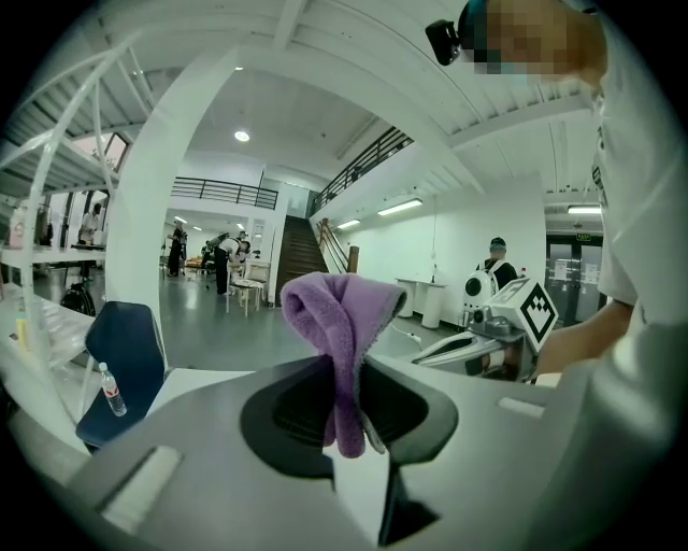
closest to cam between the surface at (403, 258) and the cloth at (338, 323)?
The cloth at (338, 323).
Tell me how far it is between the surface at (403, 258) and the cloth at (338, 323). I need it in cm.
365.4 cm.
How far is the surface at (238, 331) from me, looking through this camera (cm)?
153.4 cm.
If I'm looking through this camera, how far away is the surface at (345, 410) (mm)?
87 mm.
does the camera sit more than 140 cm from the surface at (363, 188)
Yep.
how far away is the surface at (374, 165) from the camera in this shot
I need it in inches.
117.6 in.
